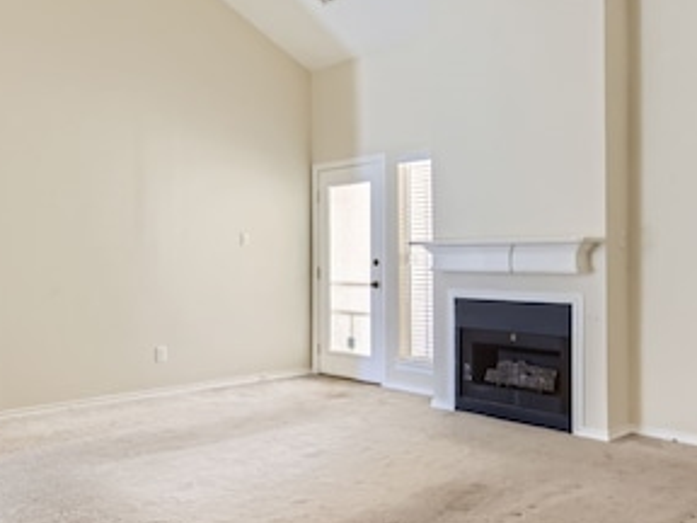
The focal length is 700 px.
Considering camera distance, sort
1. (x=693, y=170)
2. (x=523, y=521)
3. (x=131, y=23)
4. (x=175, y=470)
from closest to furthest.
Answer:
1. (x=523, y=521)
2. (x=175, y=470)
3. (x=693, y=170)
4. (x=131, y=23)

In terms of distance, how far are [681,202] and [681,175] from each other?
0.52ft

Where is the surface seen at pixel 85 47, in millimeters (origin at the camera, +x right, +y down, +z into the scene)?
(-1956, -1586, 5014)

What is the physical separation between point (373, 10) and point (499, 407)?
311 cm

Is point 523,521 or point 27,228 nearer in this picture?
point 523,521

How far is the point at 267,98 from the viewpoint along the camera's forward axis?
20.6 ft

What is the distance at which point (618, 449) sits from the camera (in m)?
4.17

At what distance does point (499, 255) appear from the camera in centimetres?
484

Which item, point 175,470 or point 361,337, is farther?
point 361,337

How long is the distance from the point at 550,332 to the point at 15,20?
4148mm

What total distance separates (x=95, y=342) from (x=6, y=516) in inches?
91.3

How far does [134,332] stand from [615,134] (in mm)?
3623

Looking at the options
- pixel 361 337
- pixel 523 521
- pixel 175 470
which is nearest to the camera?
pixel 523 521

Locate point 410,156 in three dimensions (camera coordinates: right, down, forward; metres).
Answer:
(0.46, -0.84, 5.70)

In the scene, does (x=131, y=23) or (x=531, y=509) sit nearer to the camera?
(x=531, y=509)

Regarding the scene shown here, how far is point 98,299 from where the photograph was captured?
505 cm

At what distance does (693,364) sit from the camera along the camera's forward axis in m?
4.39

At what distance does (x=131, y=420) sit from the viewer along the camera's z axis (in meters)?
4.60

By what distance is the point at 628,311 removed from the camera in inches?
181

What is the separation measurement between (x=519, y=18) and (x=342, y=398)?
9.84 ft

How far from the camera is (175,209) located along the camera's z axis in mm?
5575

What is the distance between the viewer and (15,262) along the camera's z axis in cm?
461

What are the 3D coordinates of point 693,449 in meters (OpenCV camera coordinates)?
(1.93, 1.06, 4.23)
